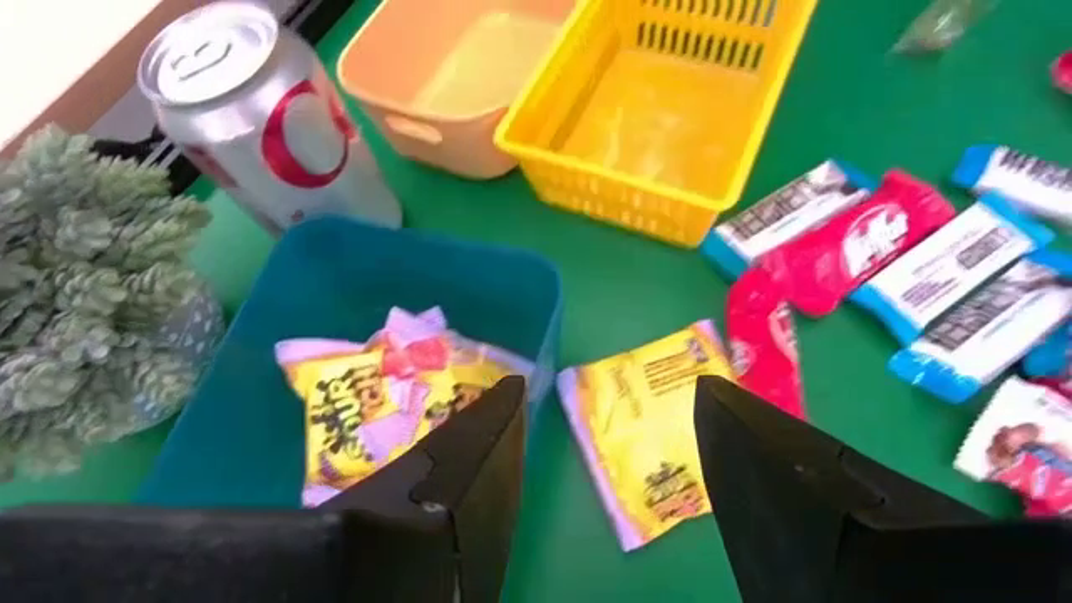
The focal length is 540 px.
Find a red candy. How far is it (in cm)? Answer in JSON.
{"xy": [834, 257], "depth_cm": 24.8}
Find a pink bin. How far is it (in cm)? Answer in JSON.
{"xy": [441, 57], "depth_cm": 34.9}
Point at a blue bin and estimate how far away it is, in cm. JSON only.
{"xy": [347, 268], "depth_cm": 25.6}
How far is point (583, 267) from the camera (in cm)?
28.0
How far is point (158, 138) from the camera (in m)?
0.360
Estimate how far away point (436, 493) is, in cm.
6.1
